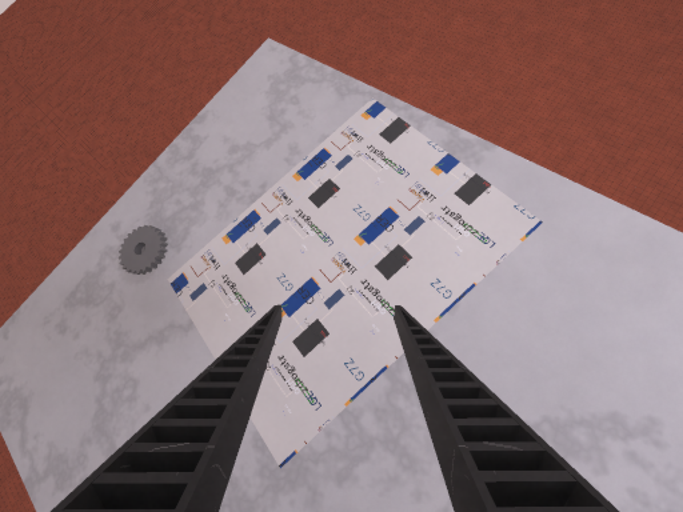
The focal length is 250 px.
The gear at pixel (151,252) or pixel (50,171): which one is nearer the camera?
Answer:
the gear at pixel (151,252)
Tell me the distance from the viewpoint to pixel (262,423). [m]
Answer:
0.212 metres
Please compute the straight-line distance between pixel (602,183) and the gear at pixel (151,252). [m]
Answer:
1.530 metres
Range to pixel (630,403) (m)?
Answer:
0.172 metres
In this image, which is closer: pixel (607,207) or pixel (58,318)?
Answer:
pixel (607,207)
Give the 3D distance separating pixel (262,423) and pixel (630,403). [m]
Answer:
0.272 metres
